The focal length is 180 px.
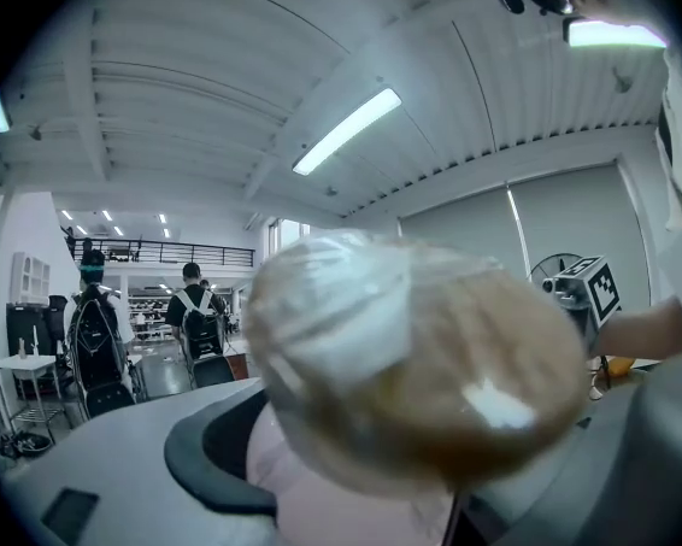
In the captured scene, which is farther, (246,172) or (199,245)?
(199,245)

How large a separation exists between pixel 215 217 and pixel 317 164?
6.191 metres

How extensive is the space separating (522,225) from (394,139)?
1873 mm

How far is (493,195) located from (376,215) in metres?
1.836

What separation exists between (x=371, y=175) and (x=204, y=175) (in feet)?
7.118

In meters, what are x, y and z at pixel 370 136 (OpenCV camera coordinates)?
(0.277, -1.415, 1.633)

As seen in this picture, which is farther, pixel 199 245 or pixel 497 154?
pixel 199 245

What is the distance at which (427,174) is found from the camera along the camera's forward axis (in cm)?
223.4

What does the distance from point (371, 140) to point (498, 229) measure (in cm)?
190.5

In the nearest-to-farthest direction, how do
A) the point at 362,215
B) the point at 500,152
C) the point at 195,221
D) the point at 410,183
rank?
the point at 500,152, the point at 410,183, the point at 362,215, the point at 195,221

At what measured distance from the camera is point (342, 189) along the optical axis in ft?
8.624

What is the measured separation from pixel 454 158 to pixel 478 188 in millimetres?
502

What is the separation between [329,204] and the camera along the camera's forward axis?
302.2cm

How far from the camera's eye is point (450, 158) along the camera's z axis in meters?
1.871

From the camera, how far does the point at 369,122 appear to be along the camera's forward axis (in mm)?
1164

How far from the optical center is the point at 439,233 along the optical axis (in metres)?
2.439

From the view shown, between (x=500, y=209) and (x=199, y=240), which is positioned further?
(x=199, y=240)

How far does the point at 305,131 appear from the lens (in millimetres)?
1546

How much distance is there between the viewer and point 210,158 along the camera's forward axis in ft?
5.424

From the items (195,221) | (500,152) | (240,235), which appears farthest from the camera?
(240,235)

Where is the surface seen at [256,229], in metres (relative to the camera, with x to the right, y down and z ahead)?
(-3.388, -1.743, 6.924)

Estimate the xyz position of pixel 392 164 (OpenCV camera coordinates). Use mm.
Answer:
(623, -1388, 2075)

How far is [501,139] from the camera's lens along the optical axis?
1367mm
